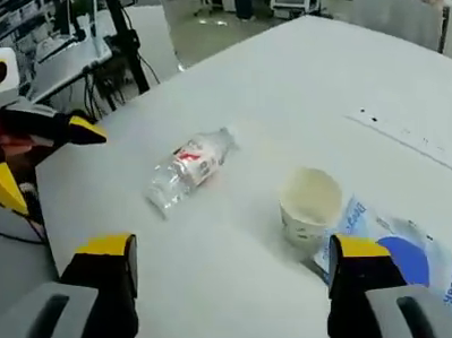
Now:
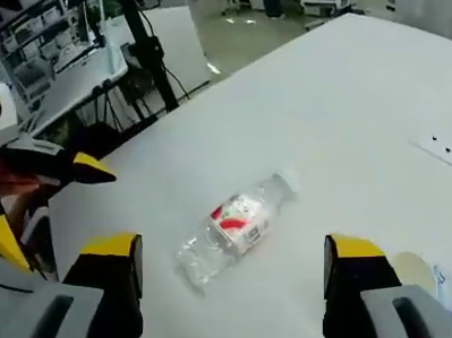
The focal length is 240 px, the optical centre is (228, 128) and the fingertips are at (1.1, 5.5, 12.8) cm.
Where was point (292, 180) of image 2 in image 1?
[235, 136]
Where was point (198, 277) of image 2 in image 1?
[161, 202]
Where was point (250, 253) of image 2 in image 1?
[204, 186]
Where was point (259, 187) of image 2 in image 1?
[209, 135]
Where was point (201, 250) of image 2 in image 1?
[164, 184]
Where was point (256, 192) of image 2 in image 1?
[206, 138]
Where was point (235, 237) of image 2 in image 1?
[189, 167]
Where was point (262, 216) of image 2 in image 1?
[210, 154]
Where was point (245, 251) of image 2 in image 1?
[199, 183]
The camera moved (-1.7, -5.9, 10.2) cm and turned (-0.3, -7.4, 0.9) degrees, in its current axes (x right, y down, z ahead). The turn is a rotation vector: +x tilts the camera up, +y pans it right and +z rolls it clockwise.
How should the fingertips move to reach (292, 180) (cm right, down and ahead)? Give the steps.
Same point in image 1: (235, 136)
Lens distortion: small
With the camera's turn undone = (235, 136) rotated by (0.3, 7.4, -0.9) degrees = (266, 134)
Disparity in y = 134 - 180 = -46 px
Pixels from centre = 134 - 128 = 6 px
Depth = (focal length * move down - pixels from centre * move ahead) / disparity = (240 * (-5.9) - 6 * 10.2) / (-46) = (-1416 - 61.2) / (-46) = -1477.2 / (-46) = 32.1 cm
Right of the camera: about 8.9 cm
Down from the camera: about 7.3 cm
Offset = (right, down, depth) - fingertips = (8.9, 7.3, 32.1) - (1.1, 5.5, 12.8) = (7.8, 1.8, 19.3) cm
Between the fingers? no
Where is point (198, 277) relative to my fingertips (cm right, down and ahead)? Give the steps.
Same point in image 1: (161, 202)
Lens distortion: too large to triangulate
Estimated depth: about 23.0 cm
Right of the camera: about -3.3 cm
Down from the camera: about 16.8 cm
Offset = (right, down, depth) - fingertips = (-3.3, 16.8, 23.0) - (1.1, 5.5, 12.8) = (-4.4, 11.3, 10.2) cm
Between the fingers? no
